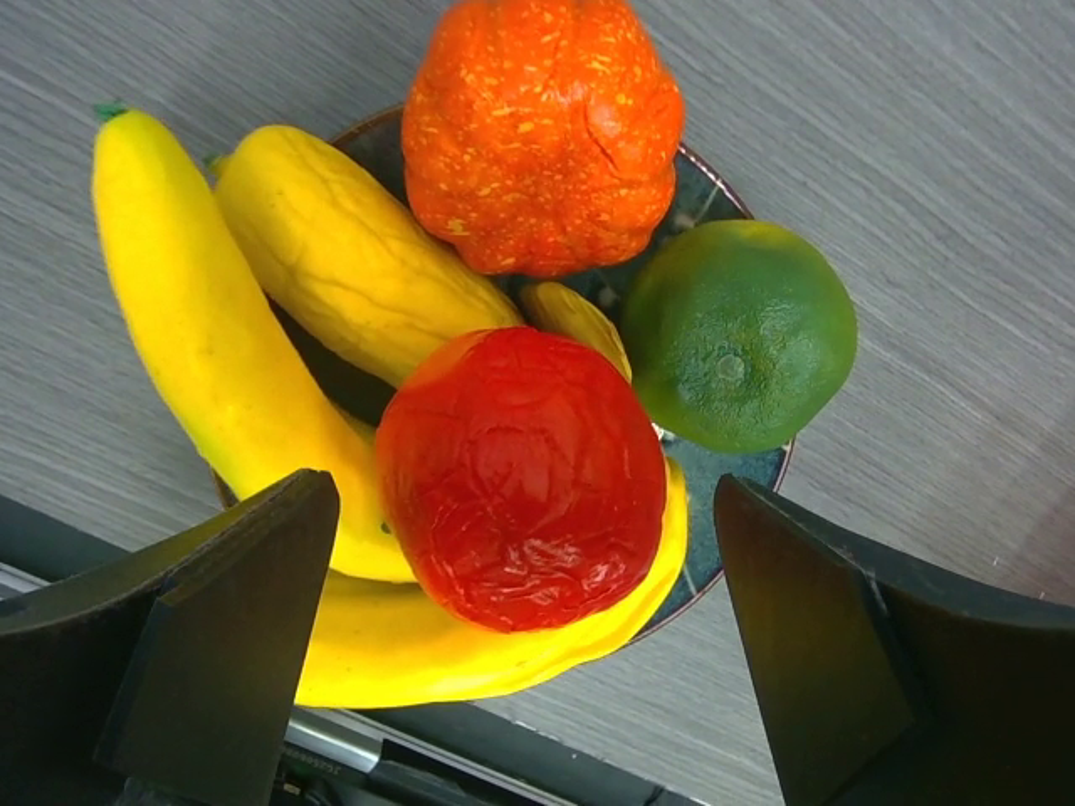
0.1 m wide hole, the red fruit at (521, 479) pass or not
Reply YES or NO. Answer: YES
How far does the bananas lie from the point of view of this shot? Answer: roughly 0.150 m
What's the range from the camera to the orange fruit at (541, 126)? Answer: roughly 0.158 m
How far from the camera would you say the red fruit at (521, 479) is? Answer: roughly 0.141 m
